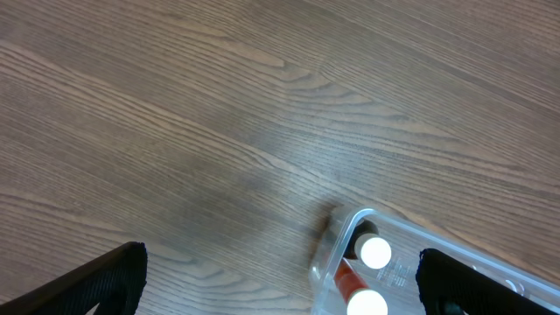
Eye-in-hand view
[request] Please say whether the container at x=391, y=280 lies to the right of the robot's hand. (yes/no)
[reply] yes
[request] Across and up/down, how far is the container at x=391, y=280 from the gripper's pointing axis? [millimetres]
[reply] 149 mm right, 244 mm down
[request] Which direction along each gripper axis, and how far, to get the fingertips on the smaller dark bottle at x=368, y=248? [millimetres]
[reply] 82 mm right, 120 mm down, 129 mm forward
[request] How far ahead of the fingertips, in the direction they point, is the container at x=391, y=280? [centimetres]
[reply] 20.0 cm
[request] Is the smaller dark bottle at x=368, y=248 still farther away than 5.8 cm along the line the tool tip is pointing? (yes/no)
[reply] yes
